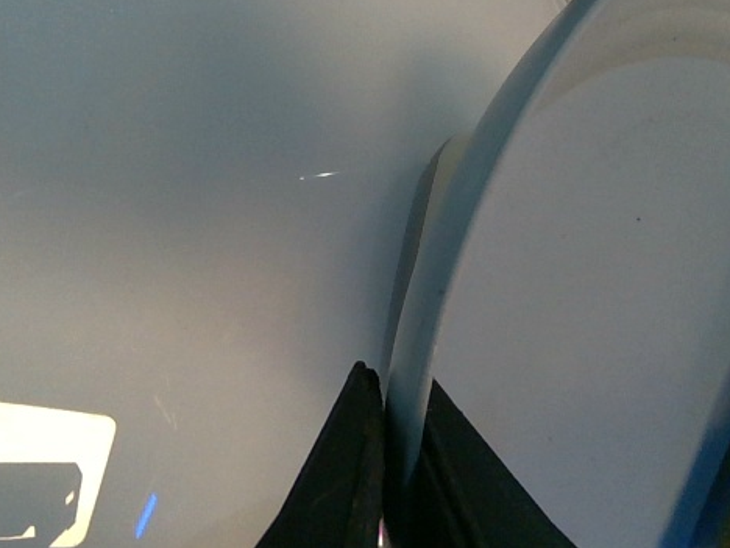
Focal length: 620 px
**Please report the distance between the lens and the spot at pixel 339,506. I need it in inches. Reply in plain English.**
From the viewpoint of this photo, the spot at pixel 339,506 is 2.8 inches away.

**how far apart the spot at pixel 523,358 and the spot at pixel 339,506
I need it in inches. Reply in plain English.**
Going straight from the spot at pixel 523,358 to the spot at pixel 339,506 covers 2.5 inches.

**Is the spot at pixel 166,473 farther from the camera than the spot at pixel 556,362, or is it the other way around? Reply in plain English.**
When the spot at pixel 166,473 and the spot at pixel 556,362 are compared by camera distance, the farther is the spot at pixel 166,473.

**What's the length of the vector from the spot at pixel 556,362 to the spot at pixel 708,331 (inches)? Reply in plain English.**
Taking depth into account, the spot at pixel 556,362 and the spot at pixel 708,331 are 2.2 inches apart.

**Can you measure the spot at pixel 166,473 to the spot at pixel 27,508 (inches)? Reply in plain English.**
Straight-line distance, the spot at pixel 166,473 to the spot at pixel 27,508: 3.0 inches.

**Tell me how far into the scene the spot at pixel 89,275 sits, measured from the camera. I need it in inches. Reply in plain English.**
The depth at the spot at pixel 89,275 is 13.4 inches.

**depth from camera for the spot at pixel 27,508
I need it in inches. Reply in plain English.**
From the lens, the spot at pixel 27,508 is about 12.6 inches away.

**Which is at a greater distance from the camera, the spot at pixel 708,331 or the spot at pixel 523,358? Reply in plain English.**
Of the spot at pixel 708,331 and the spot at pixel 523,358, the more distant from the viewpoint is the spot at pixel 708,331.

